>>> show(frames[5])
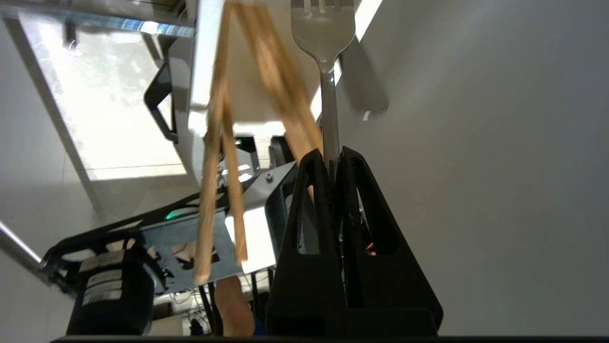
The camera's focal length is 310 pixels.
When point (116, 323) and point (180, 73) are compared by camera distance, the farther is point (180, 73).
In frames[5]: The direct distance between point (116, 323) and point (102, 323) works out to 1.4 centimeters.
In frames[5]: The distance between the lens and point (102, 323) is 32.8 centimeters.
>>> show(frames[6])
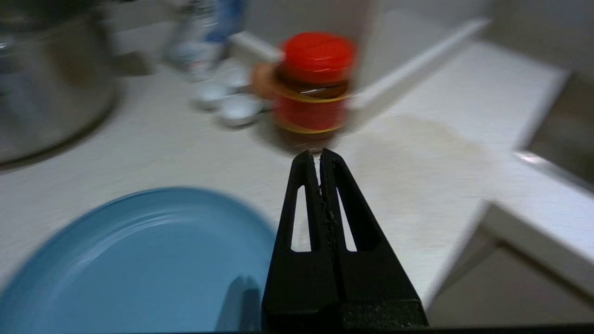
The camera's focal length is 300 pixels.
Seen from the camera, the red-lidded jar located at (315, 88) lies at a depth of 28.4 centimeters.
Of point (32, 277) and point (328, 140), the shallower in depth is point (32, 277).
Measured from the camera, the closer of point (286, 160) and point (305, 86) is point (305, 86).
